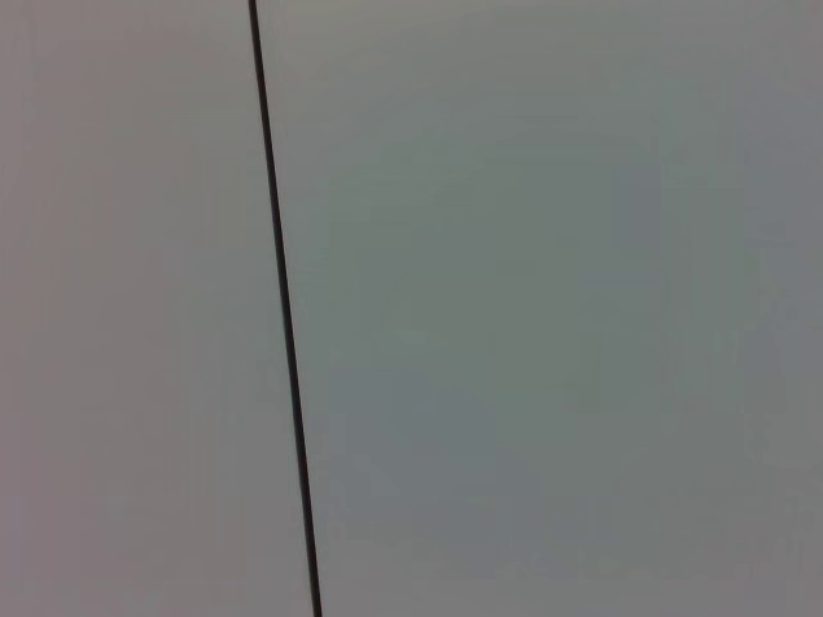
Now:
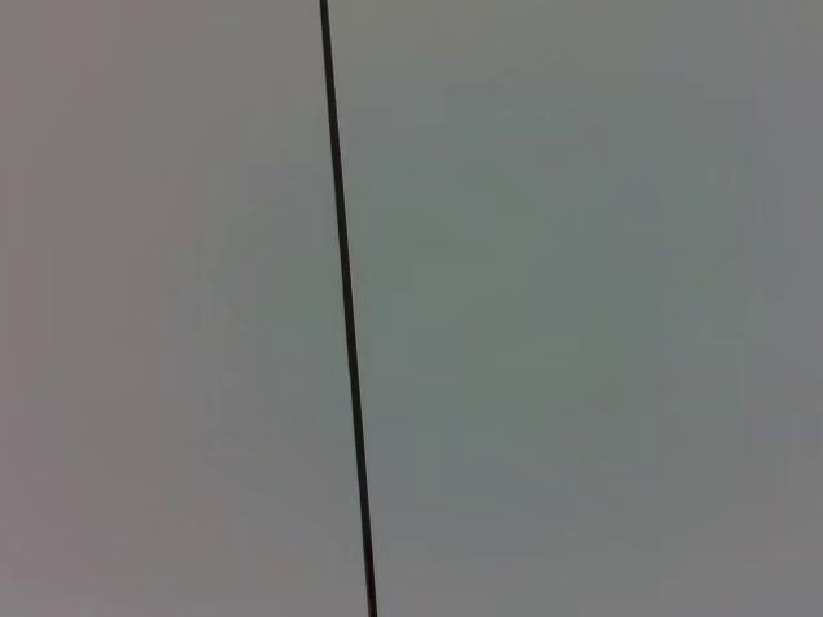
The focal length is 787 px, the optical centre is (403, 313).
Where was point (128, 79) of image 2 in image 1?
[80, 205]
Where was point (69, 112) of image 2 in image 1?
[22, 237]
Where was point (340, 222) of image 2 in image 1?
[286, 333]
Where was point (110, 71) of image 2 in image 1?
[62, 198]
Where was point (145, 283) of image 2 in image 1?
[95, 400]
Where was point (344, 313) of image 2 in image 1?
[291, 421]
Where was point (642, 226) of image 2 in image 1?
[574, 328]
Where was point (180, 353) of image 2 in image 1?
[130, 468]
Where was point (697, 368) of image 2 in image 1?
[636, 464]
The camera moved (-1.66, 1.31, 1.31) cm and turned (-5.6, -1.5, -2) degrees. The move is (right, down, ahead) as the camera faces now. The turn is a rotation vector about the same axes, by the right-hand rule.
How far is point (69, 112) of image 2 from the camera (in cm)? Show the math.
In image 1: (22, 237)
Lens distortion: small
Corrected for the turn = (22, 237) rotated by (5.6, 1.5, 2) degrees = (46, 147)
Disparity in y = 147 − 112 = 35 px
Pixels from centre = 147 − 313 = -166 px
Depth = (focal length × move down − pixels from centre × move ahead) / disparity = (787 × 1.31 − (-166) × 1.31) / 35 = (1030.97 − (-217.46)) / 35 = 1248.43 / 35 = 35.7 cm
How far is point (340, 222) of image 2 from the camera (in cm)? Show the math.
In image 1: (286, 333)
Lens distortion: small
Corrected for the turn = (286, 333) rotated by (5.6, 1.5, 2) degrees = (307, 252)
Disparity in x = 307 − 340 = -33 px
Pixels from centre = 307 − 403 = -96 px
Depth = (focal length × move right − pixels from centre × move ahead) / disparity = (787 × (-1.66) − (-96) × 1.31) / (-33) = (-1306.42 − (-125.76)) / (-33) = -1180.66 / (-33) = 35.8 cm
